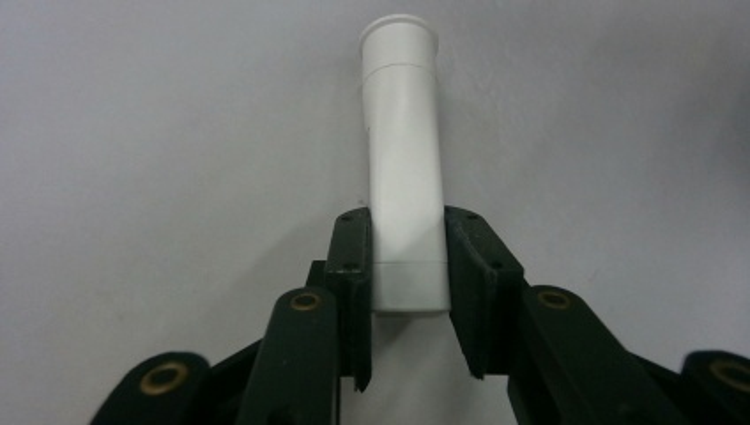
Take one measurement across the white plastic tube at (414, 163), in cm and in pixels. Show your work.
Real span ≈ 1.6 cm
Endpoints: (370, 166), (439, 162)
Span in the image = √((439 − 370)² + (166 − 162)²) = 69 px
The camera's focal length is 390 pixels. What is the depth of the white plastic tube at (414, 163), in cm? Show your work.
Depth = focal length × real span ÷ span in the image = 390 × 1.6 ÷ 69 = 9.0 cm
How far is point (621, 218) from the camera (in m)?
0.137
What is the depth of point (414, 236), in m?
0.082
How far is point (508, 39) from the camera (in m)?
0.165
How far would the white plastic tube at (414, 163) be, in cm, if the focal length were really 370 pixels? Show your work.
Depth = focal length × real span ÷ span in the image = 370 × 1.6 ÷ 69 = 8.6 cm
